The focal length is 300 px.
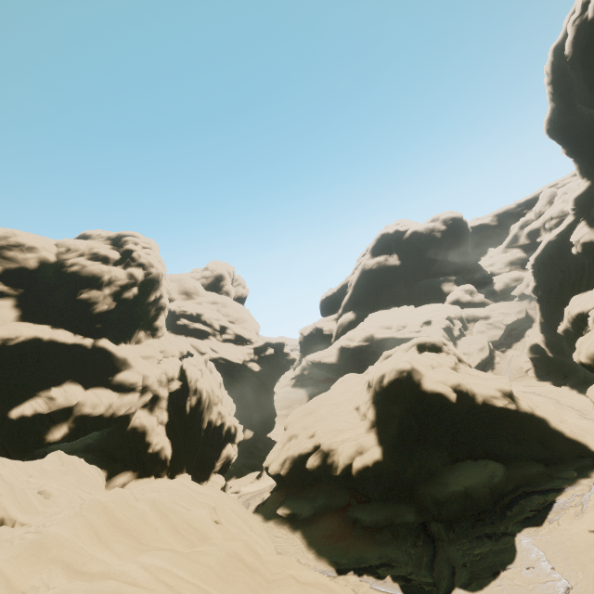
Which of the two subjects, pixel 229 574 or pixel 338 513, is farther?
pixel 338 513

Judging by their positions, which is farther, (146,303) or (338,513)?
(146,303)

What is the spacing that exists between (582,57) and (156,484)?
54888 mm

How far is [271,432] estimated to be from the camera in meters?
63.1

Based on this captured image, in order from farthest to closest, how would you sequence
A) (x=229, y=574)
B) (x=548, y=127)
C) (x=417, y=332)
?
(x=417, y=332) > (x=548, y=127) > (x=229, y=574)

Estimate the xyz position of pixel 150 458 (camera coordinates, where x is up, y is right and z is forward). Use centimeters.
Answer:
(-1516, -1377, 2797)

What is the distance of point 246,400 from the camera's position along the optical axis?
52781 mm

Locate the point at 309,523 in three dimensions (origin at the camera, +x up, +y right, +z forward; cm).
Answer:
(-1920, 106, 2512)

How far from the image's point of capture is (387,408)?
85.5 ft

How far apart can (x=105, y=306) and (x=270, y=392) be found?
114ft

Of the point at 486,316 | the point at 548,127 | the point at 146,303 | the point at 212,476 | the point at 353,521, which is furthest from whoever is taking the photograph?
the point at 486,316

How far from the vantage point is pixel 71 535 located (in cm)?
762

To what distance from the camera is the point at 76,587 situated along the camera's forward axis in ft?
19.5

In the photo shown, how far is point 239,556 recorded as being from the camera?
7.77 metres

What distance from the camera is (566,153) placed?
4019 centimetres

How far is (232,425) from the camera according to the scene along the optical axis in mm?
39875

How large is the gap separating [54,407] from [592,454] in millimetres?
46270

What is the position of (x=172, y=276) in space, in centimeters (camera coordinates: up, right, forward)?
(539, -3223, 7669)

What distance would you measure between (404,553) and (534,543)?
25.4 ft

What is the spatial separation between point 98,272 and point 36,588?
35.3 metres

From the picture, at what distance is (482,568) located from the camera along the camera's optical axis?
1725 cm

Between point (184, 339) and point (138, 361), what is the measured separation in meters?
24.7

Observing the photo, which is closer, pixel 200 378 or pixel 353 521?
pixel 353 521
